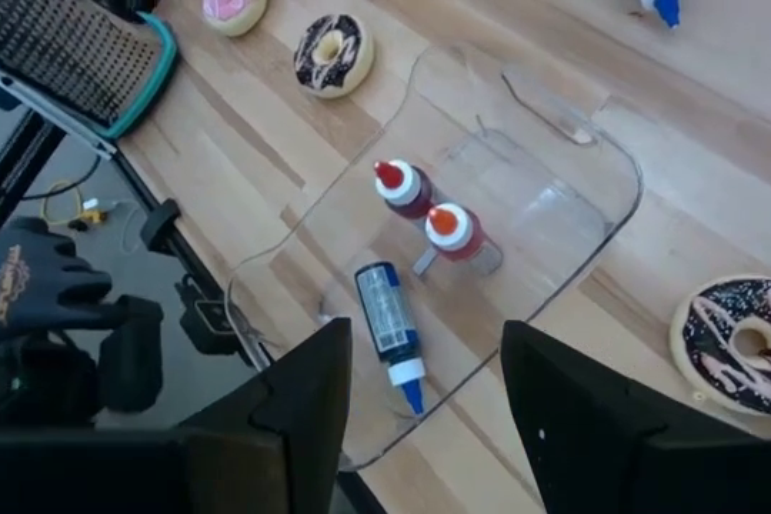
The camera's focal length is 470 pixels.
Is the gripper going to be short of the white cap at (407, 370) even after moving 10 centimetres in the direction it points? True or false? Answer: true
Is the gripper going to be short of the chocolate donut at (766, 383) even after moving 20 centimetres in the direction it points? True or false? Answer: false
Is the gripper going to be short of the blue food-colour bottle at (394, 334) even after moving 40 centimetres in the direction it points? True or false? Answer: false
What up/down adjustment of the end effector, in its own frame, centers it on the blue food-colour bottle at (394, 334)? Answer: 0.123 metres down
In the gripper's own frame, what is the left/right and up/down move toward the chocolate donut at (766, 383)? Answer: 0.208 metres to the right / 0.104 metres down
